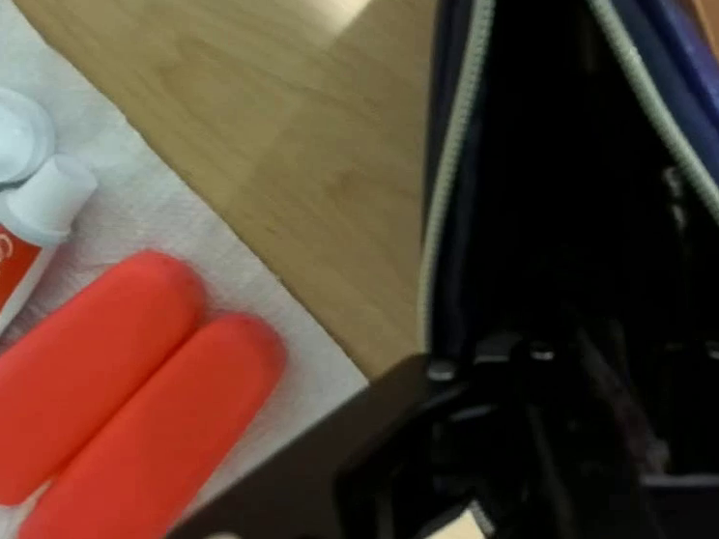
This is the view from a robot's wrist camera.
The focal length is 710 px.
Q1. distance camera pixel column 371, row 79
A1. 237mm.

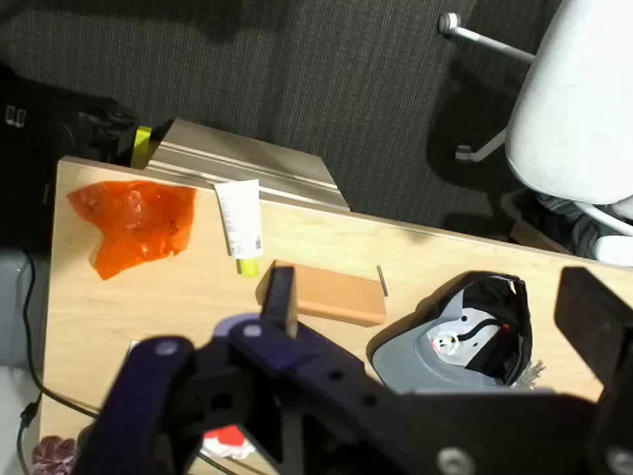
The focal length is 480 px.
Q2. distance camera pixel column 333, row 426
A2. 82mm.

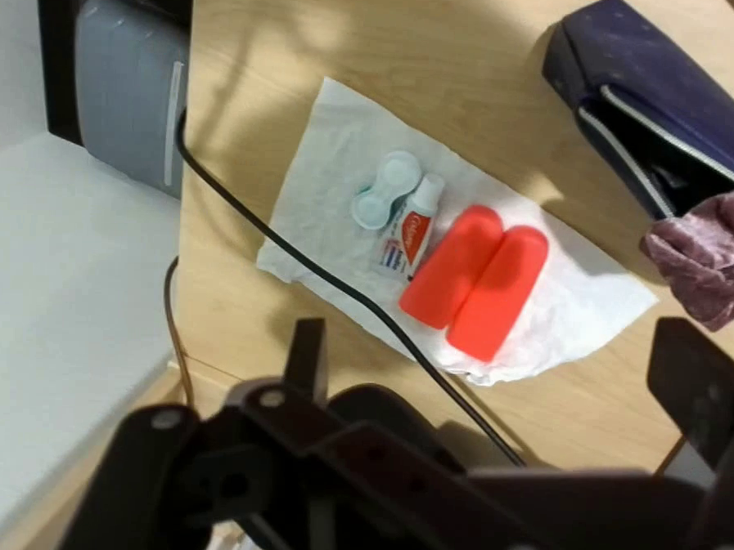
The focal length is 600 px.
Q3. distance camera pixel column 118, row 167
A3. 1257mm.

